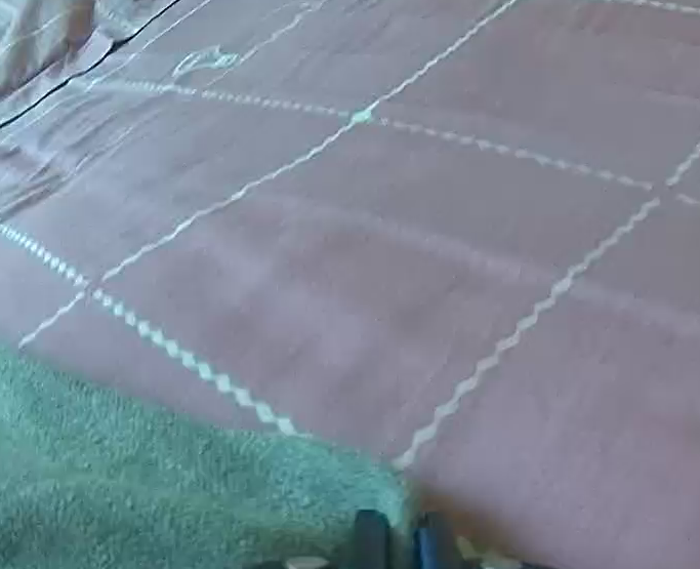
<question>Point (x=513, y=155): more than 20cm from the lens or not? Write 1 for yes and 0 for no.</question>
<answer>1</answer>
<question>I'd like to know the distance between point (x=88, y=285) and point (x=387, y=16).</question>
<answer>around 25.7cm</answer>
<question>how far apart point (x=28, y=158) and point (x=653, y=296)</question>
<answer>around 38.9cm</answer>
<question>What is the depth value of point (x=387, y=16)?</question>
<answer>around 45.0cm</answer>
